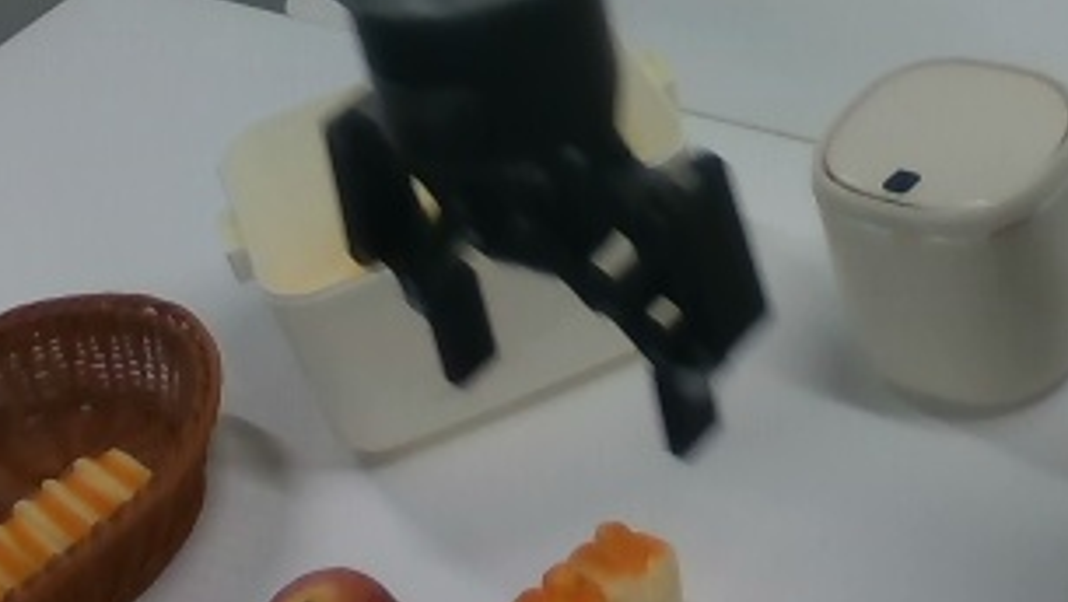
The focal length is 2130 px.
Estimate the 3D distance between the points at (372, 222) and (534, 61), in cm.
12.3
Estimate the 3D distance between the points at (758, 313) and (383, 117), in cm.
12.5
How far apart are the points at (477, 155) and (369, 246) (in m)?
0.108
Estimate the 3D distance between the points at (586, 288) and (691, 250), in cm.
4.3
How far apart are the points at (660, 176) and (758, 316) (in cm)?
5.5
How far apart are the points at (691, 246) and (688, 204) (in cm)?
1.2
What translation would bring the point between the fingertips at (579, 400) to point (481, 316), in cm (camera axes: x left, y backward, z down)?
3.3, -2.1, -2.5
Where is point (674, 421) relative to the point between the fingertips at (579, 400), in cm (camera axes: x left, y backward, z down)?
-3.0, 4.3, 0.0
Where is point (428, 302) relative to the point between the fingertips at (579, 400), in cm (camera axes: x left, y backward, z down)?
4.9, -0.2, -3.2
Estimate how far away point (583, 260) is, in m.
0.628
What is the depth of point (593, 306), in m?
0.633
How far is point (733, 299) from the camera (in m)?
0.633
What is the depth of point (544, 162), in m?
0.621
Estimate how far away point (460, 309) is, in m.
0.703
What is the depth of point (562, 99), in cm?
60.0
